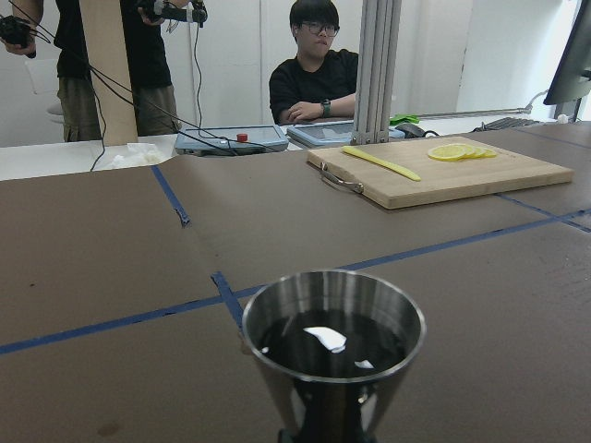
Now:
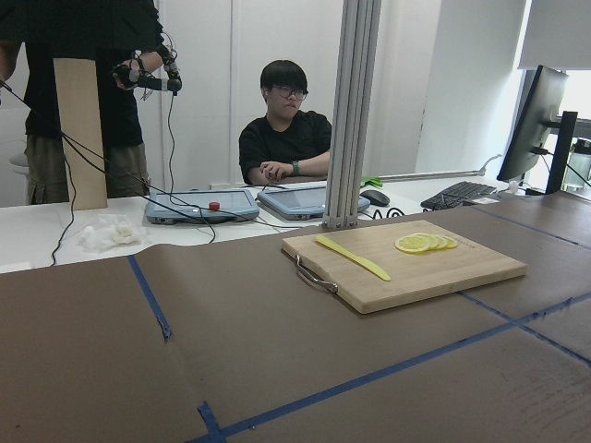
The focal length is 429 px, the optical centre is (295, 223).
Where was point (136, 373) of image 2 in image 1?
[152, 250]
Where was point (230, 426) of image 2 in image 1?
[243, 290]
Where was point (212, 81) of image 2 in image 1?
[242, 27]
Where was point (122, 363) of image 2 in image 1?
[138, 242]
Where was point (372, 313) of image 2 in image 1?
[400, 208]
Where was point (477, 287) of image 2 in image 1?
[517, 190]
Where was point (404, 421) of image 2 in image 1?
[429, 291]
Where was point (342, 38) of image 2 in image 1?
out of view
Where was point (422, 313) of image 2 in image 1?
[454, 209]
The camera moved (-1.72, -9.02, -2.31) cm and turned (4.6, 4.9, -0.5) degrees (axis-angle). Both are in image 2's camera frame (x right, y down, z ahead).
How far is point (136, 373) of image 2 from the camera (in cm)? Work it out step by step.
In image 1: (152, 250)
Lens distortion: small
Without the rotation = (152, 250) rotated by (-4.6, -4.9, 0.5) degrees = (108, 285)
Shift in y = 285 - 373 = -88 px
Pixels from centre = 285 - 223 = 62 px
Depth = (focal length · move down - pixels from centre · move ahead) / shift = (429 · (-9.02) - 62 · (-2.31)) / (-88) = (-3869.58 - (-143.22)) / (-88) = -3726.36 / (-88) = 42.3 cm
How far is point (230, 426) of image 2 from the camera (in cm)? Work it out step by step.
In image 1: (243, 290)
Lens distortion: small
Without the rotation = (243, 290) rotated by (-4.6, -4.9, 0.5) degrees = (203, 326)
Shift in y = 326 - 426 = -100 px
Pixels from centre = 326 - 223 = 103 px
Depth = (focal length · move down - pixels from centre · move ahead) / shift = (429 · (-9.02) - 103 · (-2.31)) / (-100) = (-3869.58 - (-237.93)) / (-100) = -3631.65 / (-100) = 36.3 cm
